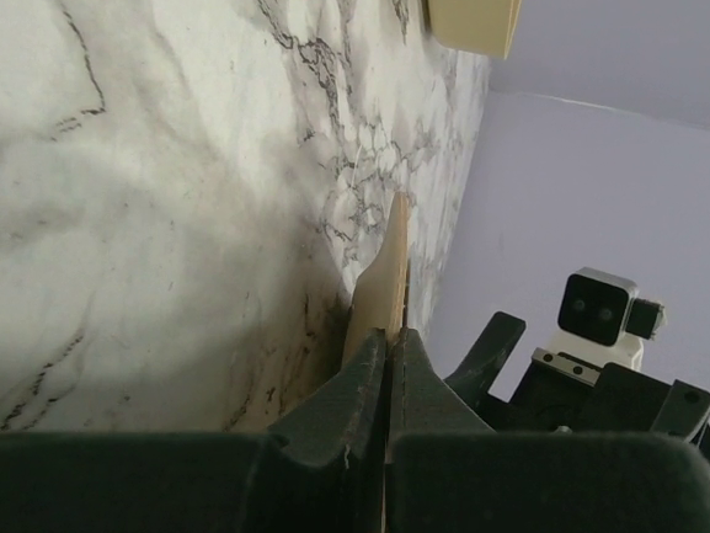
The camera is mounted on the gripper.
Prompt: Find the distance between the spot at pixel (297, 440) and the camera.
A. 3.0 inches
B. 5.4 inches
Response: A

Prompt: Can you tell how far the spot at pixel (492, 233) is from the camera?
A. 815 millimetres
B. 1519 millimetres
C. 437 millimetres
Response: A

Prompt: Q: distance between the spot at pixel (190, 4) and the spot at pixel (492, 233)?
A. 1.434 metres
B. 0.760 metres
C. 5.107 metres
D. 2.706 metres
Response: B

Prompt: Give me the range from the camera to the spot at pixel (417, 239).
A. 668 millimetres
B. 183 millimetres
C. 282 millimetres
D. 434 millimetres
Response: D

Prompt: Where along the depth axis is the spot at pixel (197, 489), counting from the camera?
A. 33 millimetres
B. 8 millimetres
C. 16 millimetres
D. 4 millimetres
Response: A

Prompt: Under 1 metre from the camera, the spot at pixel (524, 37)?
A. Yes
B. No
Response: A

